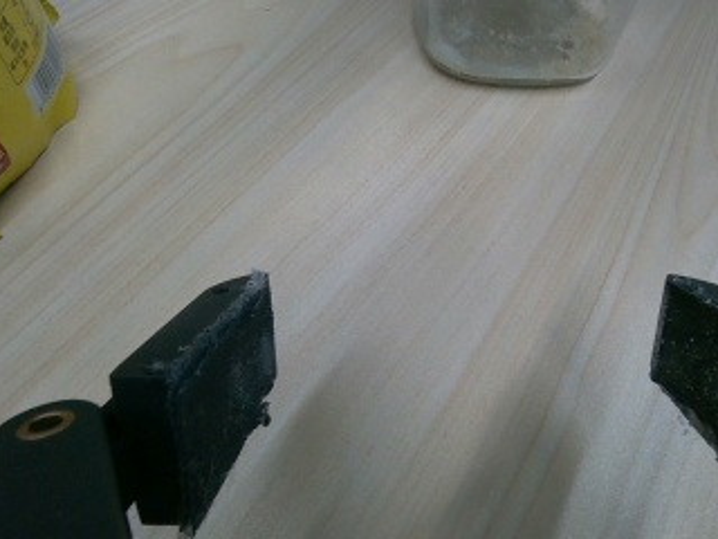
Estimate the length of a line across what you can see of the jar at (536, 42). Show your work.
Actual span ≈ 8.0 cm
Edges: (420, 42), (615, 42)
Span in the image = 615 − 420 = 195 px
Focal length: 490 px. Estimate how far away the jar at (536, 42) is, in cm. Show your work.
Distance from the camera = focal length × actual span ÷ span in the image = 490 × 8.0 ÷ 195 = 20.1 cm
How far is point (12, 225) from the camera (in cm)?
13.4
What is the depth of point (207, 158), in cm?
15.1
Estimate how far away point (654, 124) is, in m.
0.17
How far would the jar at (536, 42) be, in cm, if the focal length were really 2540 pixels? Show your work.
Distance from the camera = focal length × actual span ÷ span in the image = 2540 × 8.0 ÷ 195 = 104.2 cm
